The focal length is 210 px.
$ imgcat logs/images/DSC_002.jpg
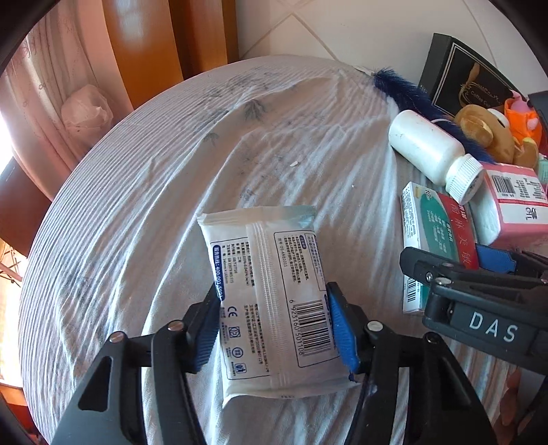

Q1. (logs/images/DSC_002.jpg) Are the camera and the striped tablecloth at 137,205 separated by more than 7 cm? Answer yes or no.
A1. Yes.

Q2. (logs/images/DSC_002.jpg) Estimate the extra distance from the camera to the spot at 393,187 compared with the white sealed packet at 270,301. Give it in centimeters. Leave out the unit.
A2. 6.3

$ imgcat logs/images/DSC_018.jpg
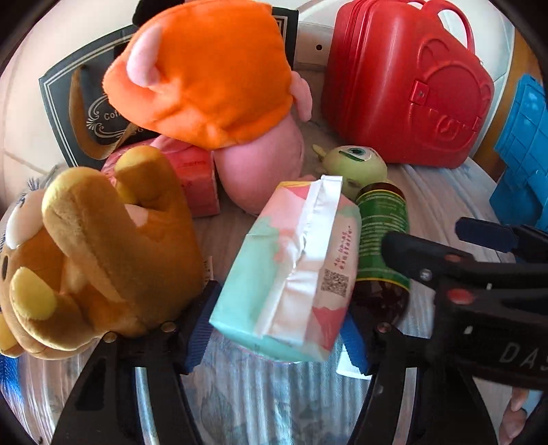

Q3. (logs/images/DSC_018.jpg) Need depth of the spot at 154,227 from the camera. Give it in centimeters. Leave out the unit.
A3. 8.3

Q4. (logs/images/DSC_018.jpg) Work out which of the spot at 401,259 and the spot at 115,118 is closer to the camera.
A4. spot at 401,259

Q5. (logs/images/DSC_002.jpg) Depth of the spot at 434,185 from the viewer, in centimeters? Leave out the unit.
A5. 16.2

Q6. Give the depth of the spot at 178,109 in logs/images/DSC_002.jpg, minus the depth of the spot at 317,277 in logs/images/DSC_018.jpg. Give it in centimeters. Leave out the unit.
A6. 17.0

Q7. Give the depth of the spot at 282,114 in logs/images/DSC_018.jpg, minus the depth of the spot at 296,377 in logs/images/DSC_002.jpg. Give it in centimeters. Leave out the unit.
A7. 4.0

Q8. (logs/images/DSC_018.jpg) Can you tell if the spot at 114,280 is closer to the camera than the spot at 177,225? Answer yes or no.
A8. Yes.

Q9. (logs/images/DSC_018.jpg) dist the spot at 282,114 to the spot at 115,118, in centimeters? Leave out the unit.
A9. 16.4

